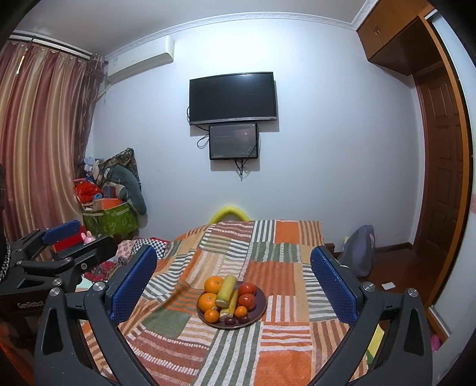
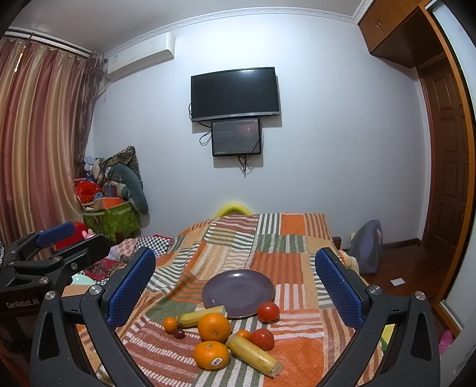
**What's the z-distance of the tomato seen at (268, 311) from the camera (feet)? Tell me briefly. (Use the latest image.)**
Approximately 1.1 feet.

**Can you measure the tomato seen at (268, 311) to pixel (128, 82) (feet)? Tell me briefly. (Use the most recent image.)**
About 7.4 feet.

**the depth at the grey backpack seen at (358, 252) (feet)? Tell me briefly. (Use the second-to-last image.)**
That's 3.9 feet.

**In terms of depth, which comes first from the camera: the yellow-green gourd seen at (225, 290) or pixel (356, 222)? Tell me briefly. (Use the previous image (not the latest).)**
That would be the yellow-green gourd seen at (225, 290).

